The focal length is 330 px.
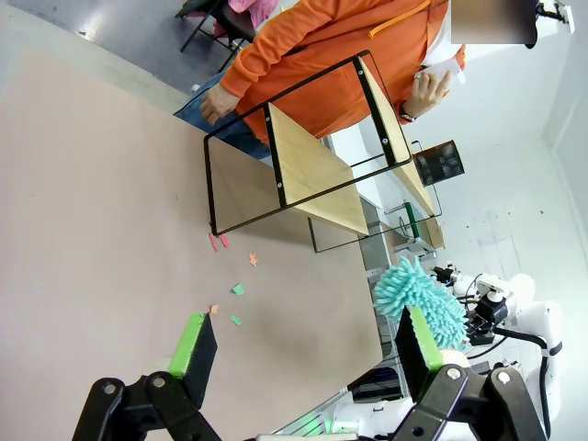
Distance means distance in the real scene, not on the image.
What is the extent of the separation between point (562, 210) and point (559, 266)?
1.662 feet

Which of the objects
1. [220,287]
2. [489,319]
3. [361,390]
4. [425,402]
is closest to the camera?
[425,402]

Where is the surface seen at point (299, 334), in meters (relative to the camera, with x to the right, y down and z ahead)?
(-0.004, 0.211, 0.696)

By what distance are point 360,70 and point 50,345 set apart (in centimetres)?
53.7

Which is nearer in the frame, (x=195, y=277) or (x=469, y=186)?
(x=195, y=277)

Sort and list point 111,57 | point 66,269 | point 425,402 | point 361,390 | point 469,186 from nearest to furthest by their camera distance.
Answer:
point 425,402 < point 66,269 < point 111,57 < point 361,390 < point 469,186

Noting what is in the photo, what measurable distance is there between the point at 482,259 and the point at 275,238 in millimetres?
2412

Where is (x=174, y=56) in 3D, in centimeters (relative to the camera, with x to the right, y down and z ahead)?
(-77.0, -109.9, 171.3)

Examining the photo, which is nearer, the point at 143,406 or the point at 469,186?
the point at 143,406

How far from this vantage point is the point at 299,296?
2.472ft

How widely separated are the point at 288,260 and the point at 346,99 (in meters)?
0.379

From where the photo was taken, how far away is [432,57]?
61.2 centimetres

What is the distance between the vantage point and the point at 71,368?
276mm

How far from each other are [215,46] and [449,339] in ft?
8.224

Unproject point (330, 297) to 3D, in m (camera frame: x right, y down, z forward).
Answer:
(0.081, 0.164, 0.896)

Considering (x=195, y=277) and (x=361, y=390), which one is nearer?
(x=195, y=277)

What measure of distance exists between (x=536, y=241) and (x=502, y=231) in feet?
1.064

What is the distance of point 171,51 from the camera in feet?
5.595

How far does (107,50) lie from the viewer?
4.099 feet

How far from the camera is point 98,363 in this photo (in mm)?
309

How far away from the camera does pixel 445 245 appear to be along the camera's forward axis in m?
2.714

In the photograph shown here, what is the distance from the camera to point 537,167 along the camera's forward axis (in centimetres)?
248.2

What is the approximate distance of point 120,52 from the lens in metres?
1.331
